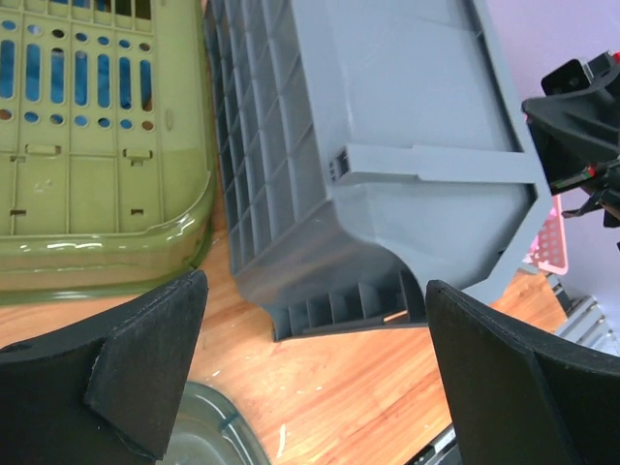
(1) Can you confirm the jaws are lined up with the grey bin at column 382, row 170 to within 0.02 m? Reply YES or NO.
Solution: NO
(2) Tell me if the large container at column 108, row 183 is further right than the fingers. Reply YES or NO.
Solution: NO
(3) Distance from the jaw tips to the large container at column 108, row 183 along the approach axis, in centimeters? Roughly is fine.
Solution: Roughly 13 cm.
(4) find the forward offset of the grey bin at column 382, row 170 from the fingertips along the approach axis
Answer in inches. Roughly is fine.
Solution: Around 3 in to go.
